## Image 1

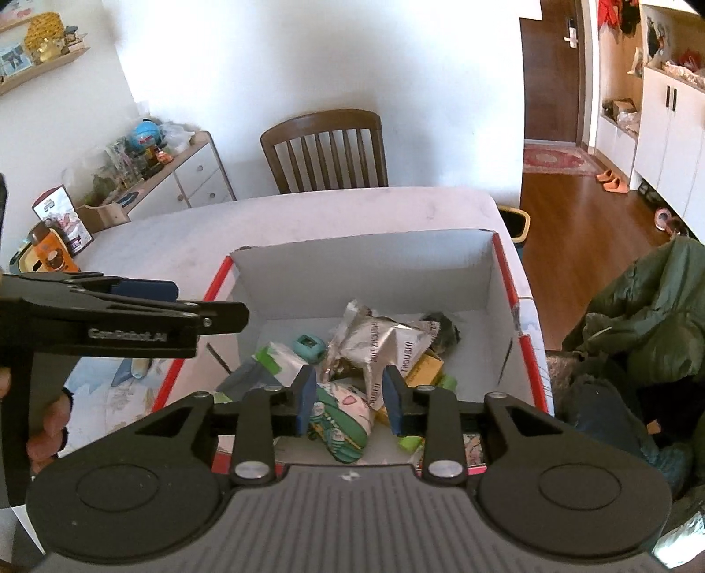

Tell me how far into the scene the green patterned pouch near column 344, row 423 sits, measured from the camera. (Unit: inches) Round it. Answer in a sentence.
The scene depth at the green patterned pouch near column 344, row 423 is 10 inches.
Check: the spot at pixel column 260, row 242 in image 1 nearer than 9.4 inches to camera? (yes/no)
No
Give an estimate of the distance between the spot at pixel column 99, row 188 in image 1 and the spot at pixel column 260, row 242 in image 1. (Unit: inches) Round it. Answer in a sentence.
The actual distance between the spot at pixel column 99, row 188 in image 1 and the spot at pixel column 260, row 242 in image 1 is close to 36 inches.
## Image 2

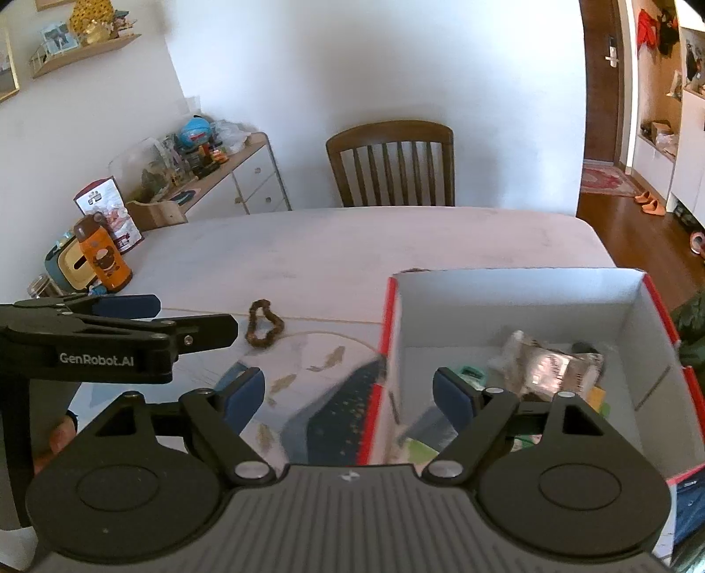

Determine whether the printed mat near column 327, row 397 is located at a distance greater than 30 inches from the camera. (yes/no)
No
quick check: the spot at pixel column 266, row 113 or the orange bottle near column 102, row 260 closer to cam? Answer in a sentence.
Measured from the camera, the closer of the spot at pixel column 266, row 113 and the orange bottle near column 102, row 260 is the orange bottle near column 102, row 260.
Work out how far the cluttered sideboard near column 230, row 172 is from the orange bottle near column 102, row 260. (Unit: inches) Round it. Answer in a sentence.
As the crow flies, the cluttered sideboard near column 230, row 172 to the orange bottle near column 102, row 260 is 23 inches.
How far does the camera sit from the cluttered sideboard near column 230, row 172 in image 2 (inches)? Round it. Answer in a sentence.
The cluttered sideboard near column 230, row 172 in image 2 lies at roughly 41 inches from the camera.
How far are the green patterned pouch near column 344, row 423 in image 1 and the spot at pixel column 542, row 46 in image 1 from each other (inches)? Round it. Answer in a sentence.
In the real scene, the green patterned pouch near column 344, row 423 in image 1 and the spot at pixel column 542, row 46 in image 1 are separated by 117 inches, point to point.
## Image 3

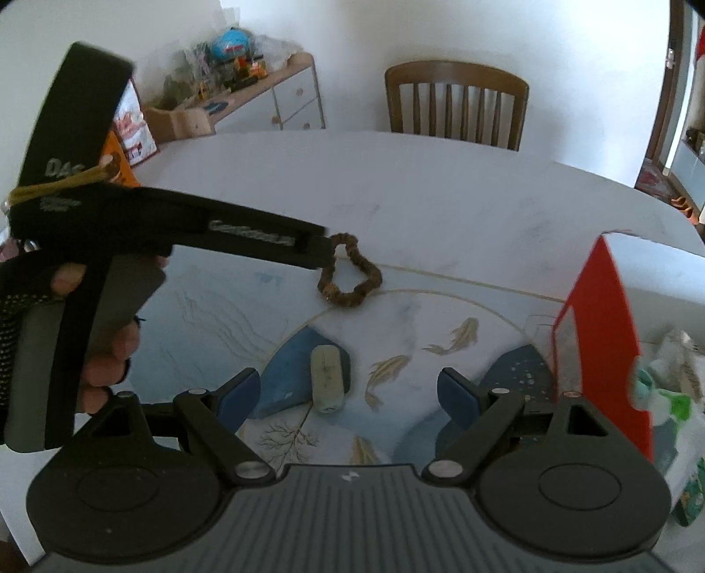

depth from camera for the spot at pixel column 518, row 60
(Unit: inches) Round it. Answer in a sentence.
The image puts the spot at pixel column 518, row 60 at a depth of 30 inches.
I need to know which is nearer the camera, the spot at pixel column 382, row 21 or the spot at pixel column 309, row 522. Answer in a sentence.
Checking the spot at pixel column 382, row 21 against the spot at pixel column 309, row 522, the one with less depth is the spot at pixel column 309, row 522.
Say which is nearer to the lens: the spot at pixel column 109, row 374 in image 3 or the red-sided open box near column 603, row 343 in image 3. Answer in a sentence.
Of the two, the spot at pixel column 109, row 374 in image 3 and the red-sided open box near column 603, row 343 in image 3, the one nearest the camera is the spot at pixel column 109, row 374 in image 3.
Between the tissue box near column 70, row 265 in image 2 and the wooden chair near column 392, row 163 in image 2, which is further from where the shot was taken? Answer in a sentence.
Seen from the camera, of the wooden chair near column 392, row 163 in image 2 and the tissue box near column 70, row 265 in image 2 the further one is the wooden chair.
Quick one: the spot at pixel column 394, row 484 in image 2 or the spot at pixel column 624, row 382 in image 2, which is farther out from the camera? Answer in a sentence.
Of the spot at pixel column 624, row 382 in image 2 and the spot at pixel column 394, row 484 in image 2, the one farther from the camera is the spot at pixel column 624, row 382 in image 2.
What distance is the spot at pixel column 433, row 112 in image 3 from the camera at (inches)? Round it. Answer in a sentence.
Looking through the camera, the spot at pixel column 433, row 112 in image 3 is about 37 inches away.
